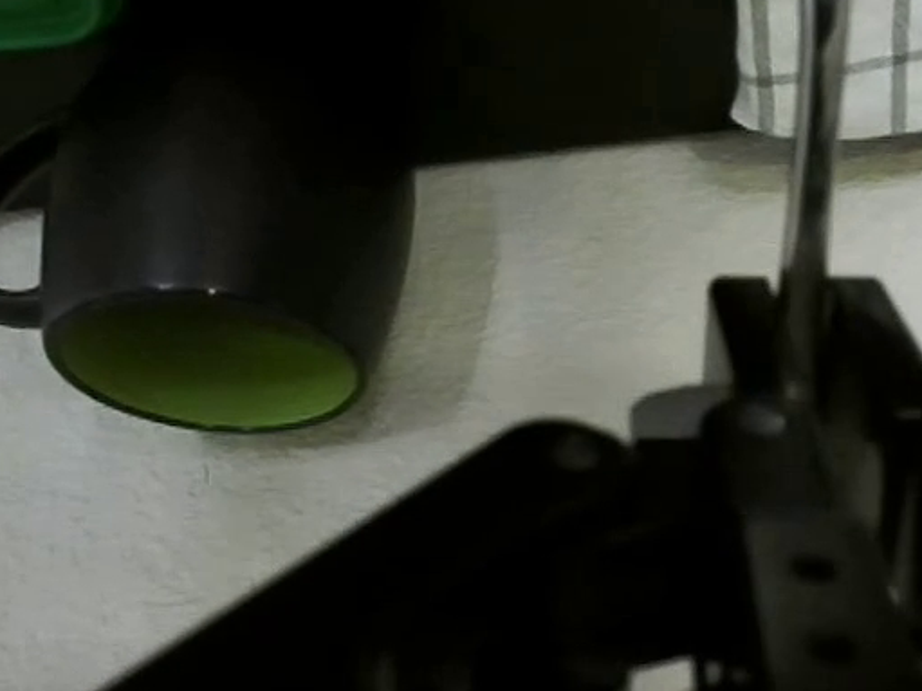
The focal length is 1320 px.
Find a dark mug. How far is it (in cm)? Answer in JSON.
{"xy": [212, 304], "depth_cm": 33.5}
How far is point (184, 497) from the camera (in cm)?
42.9
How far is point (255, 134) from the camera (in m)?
0.355
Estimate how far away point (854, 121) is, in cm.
39.7
